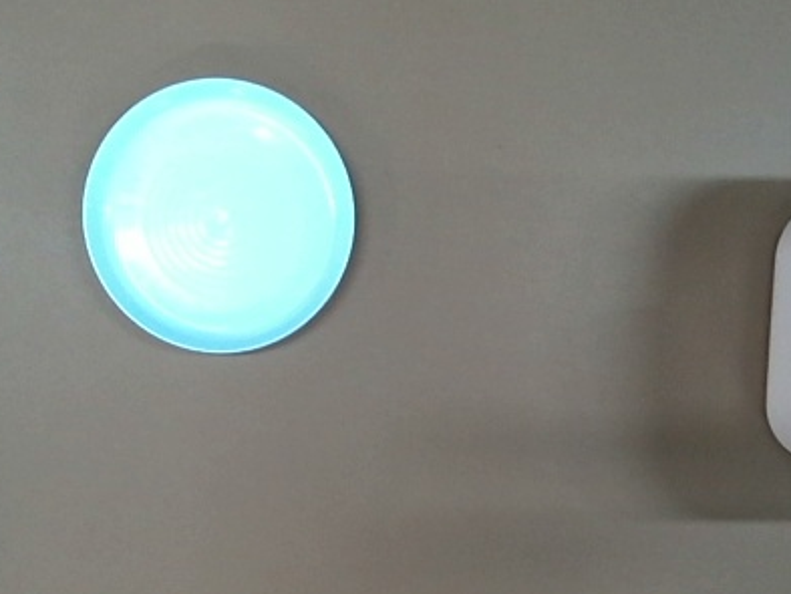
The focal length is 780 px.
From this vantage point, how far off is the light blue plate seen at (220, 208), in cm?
54.5
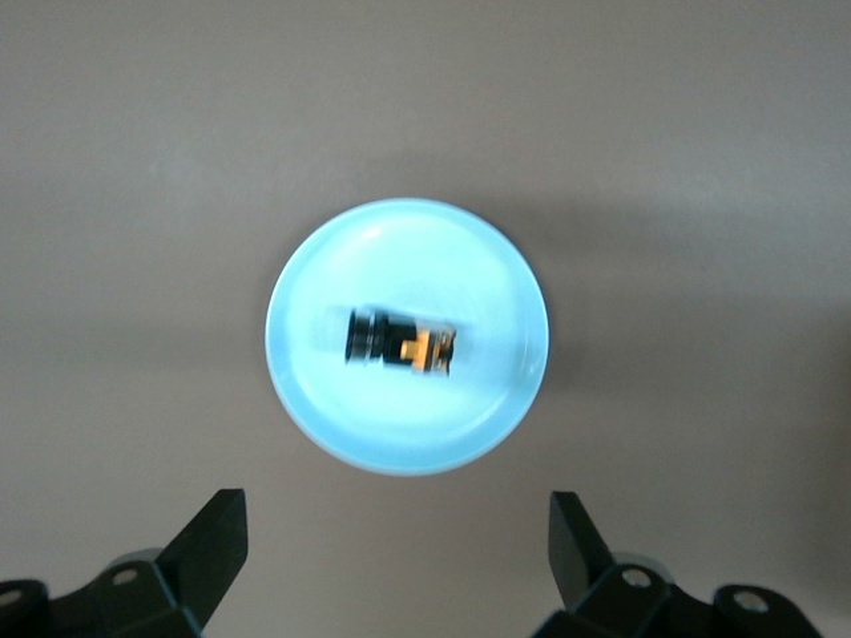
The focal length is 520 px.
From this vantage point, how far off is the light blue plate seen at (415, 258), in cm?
33.7
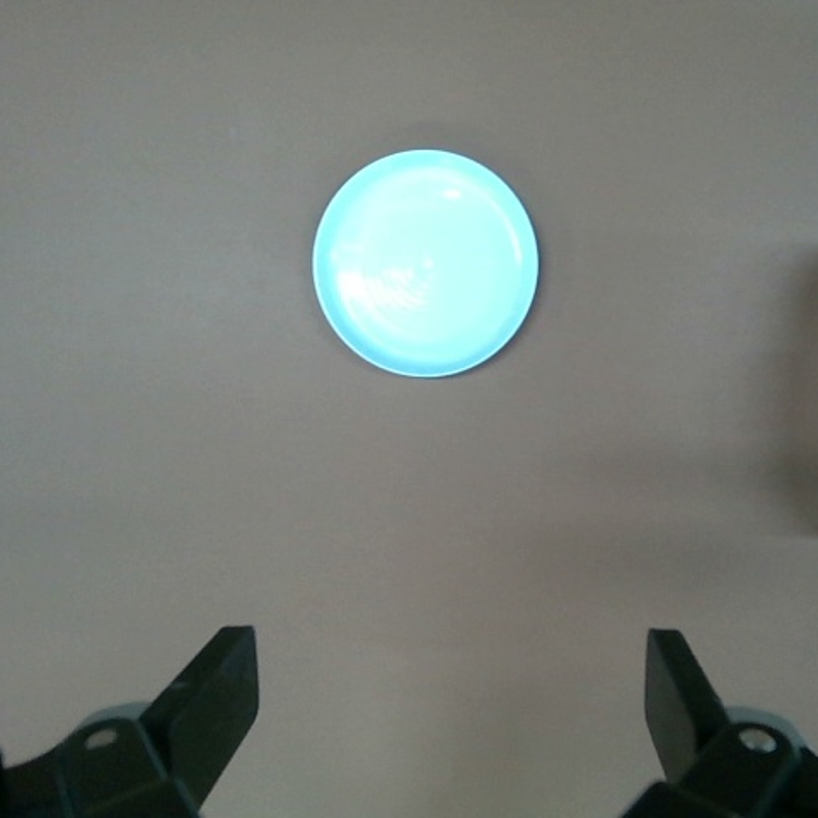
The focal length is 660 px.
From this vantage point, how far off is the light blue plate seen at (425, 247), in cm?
55.7
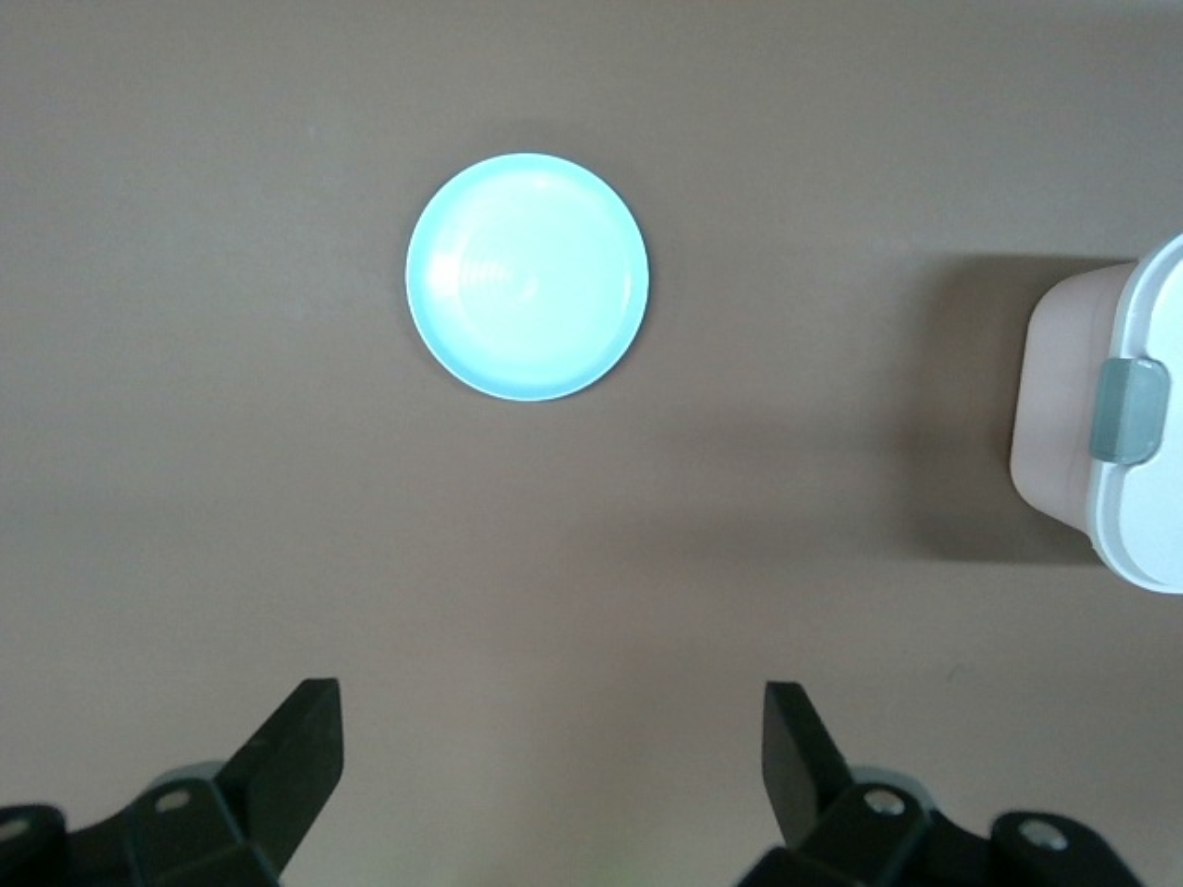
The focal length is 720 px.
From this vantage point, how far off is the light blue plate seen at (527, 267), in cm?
55.8
